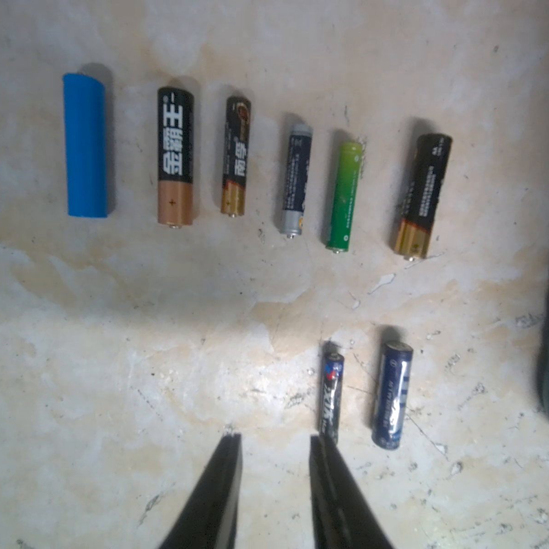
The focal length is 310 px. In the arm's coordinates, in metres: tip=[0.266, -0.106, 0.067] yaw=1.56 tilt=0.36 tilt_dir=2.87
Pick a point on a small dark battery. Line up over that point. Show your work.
Small dark battery: pixel (332, 376)
Going straight down, the gripper lands at: (273, 370)
Error right in the image ~ 0.027 m
Error up in the image ~ 0.000 m
Image right, in the arm's axes = (cos(yaw), sin(yaw)) = (cos(1.56), sin(1.56)) = (0.011, 1.000)
Image up, in the arm's axes = (-sin(yaw), cos(yaw)) = (-1.000, 0.011)
Move = error right * image right + error up * image up = 0.027 * (0.011, 1.000) + 0.000 * (-1.000, 0.011) = (0.000, 0.027) m
Target = tip + move = (0.266, -0.106) + (0.000, 0.027) = (0.266, -0.079) m
Length of the move = sqrt(0.000**2 + 0.027**2) = 0.027 m
Lined up before moving (within 0.02 m)? 0.027 >= 0.02, so no
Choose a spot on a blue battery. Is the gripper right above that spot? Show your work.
Blue battery: pixel (82, 88)
Going straight down, the gripper lands at: (273, 370)
Error right in the image ~ -0.070 m
Error up in the image ~ 0.111 m
Image right, in the arm's axes = (cos(yaw), sin(yaw)) = (cos(1.56), sin(1.56)) = (0.011, 1.000)
Image up, in the arm's axes = (-sin(yaw), cos(yaw)) = (-1.000, 0.011)
Move = error right * image right + error up * image up = -0.070 * (0.011, 1.000) + 0.111 * (-1.000, 0.011) = (-0.112, -0.069) m
Target = tip + move = (0.266, -0.106) + (-0.112, -0.069) = (0.154, -0.175) m
Length of the move = sqrt((-0.112)**2 + (-0.069)**2) = 0.132 m
Lined up (within 0.02 m)? 0.132 >= 0.02, so no
